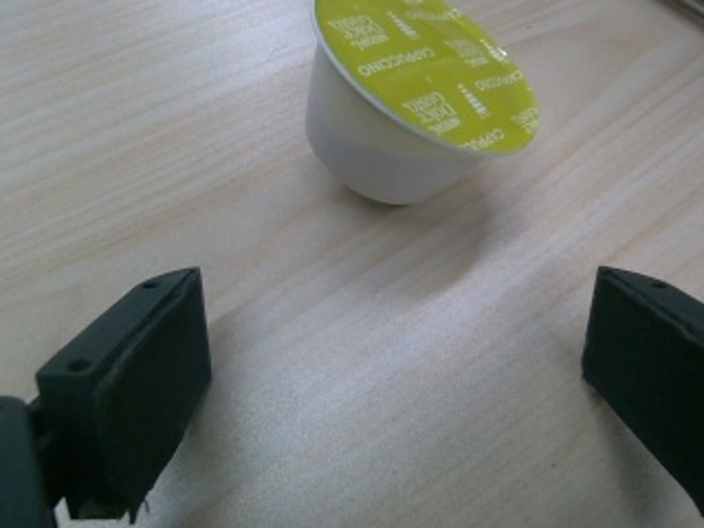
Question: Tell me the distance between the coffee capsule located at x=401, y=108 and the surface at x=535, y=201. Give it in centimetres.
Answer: 5.3

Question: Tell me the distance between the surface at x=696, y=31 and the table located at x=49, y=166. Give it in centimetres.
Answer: 20.2

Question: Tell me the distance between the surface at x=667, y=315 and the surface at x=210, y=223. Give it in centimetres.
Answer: 9.7

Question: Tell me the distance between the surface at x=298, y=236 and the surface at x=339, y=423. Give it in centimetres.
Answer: 4.5

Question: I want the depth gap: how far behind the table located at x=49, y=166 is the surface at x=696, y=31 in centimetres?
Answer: 2.8

